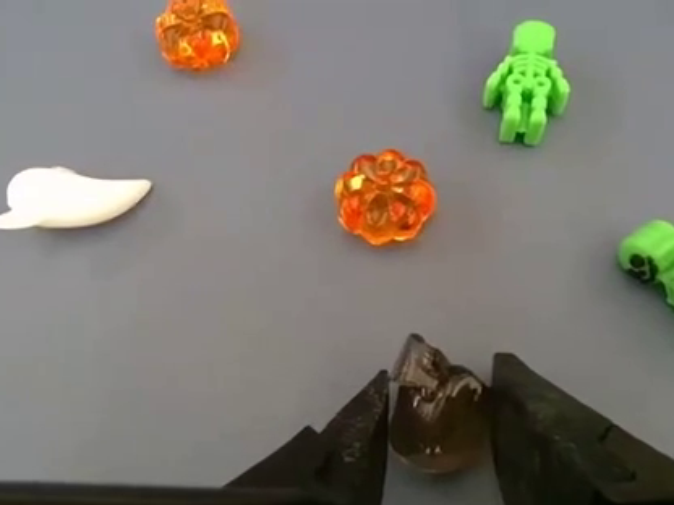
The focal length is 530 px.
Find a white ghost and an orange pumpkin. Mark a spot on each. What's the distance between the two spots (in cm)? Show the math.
White ghost: pixel (68, 198), depth ≈ 12.8 cm
Orange pumpkin: pixel (383, 196), depth ≈ 12.2 cm
Offset in the image plane ≈ 7.7 cm
Depth offset = 12.8 - 12.2 = 0.6 cm
Straight-line distance = √(offset in the image plane² + depth offset²) = √(7.7² + 0.6²) = 7.7 cm
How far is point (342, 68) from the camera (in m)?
0.151
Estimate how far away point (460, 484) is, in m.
0.104
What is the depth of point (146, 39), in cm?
16.2
